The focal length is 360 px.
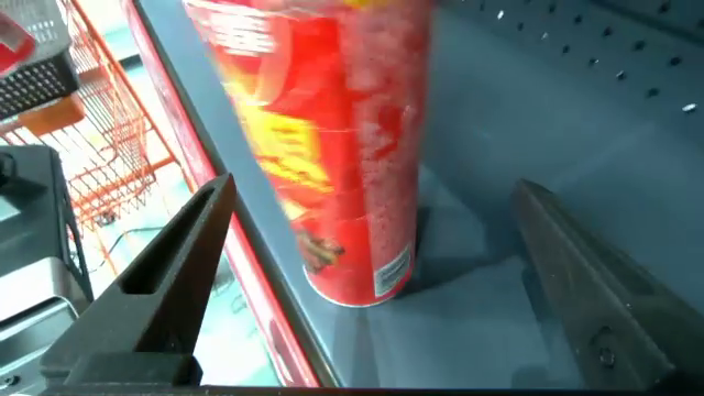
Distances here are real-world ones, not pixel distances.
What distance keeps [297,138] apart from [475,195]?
0.572 feet

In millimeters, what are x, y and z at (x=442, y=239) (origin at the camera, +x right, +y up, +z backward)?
(60, -26, -232)

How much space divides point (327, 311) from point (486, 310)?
0.298 ft

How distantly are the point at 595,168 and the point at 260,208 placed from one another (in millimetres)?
239

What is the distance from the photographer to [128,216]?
123.0 centimetres

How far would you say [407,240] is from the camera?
17.2cm

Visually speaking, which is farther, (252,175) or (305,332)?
(252,175)

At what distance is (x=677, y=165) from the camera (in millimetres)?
248

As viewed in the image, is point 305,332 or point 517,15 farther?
point 517,15

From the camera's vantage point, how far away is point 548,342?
190 mm

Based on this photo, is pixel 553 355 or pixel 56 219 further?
pixel 56 219

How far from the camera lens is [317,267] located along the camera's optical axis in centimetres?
17.9

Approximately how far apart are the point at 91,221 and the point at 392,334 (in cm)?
128.6

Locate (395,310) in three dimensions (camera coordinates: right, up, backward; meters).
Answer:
(0.026, -0.065, -0.207)

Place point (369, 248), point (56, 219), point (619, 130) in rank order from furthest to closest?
point (56, 219) > point (619, 130) > point (369, 248)

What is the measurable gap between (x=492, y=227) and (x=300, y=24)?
19.2cm

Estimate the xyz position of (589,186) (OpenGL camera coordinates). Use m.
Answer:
(0.165, 0.008, -0.246)

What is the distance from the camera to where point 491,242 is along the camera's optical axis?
228 millimetres

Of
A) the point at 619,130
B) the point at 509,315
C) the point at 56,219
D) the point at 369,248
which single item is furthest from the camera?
the point at 56,219

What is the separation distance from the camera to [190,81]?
1.140 feet

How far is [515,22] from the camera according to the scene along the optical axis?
1.070 ft

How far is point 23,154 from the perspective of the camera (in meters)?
0.440

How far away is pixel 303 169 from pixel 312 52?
43mm
